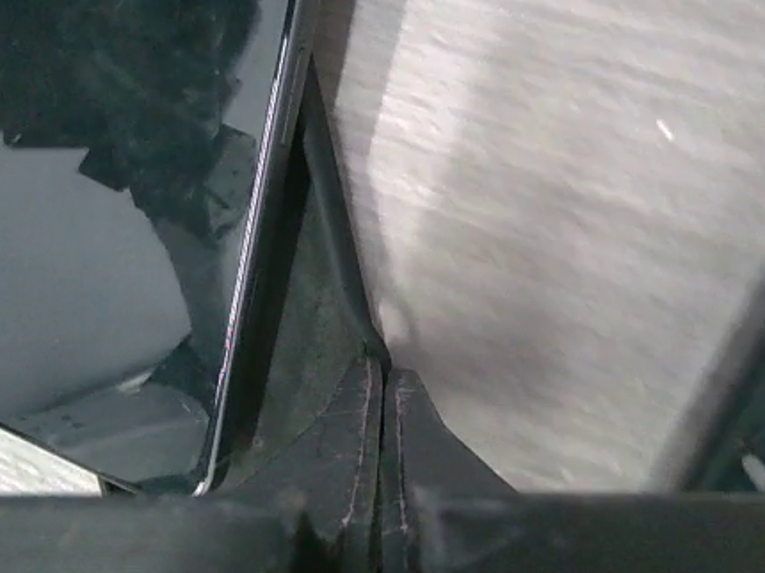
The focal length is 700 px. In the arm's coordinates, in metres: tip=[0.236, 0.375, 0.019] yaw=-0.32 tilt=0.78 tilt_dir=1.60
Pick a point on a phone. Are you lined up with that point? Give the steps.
Phone: pixel (153, 2)
Where the gripper would land if it went straight down: (389, 384)
Gap right in the image: about -0.039 m
Gap up in the image: about 0.077 m
Image right, in the arm's axes = (cos(yaw), sin(yaw)) = (cos(-0.32), sin(-0.32)) = (0.949, -0.315)
Image up, in the arm's axes = (-sin(yaw), cos(yaw)) = (0.315, 0.949)
Move = gap right * image right + gap up * image up = -0.039 * (0.949, -0.315) + 0.077 * (0.315, 0.949) = (-0.013, 0.085) m
New position = tip + move = (0.236, 0.375) + (-0.013, 0.085) = (0.223, 0.460) m
Length of the move = sqrt((-0.013)^2 + 0.085^2) = 0.086 m
Lined up (within 0.02 m)? 0.086 >= 0.02, so no
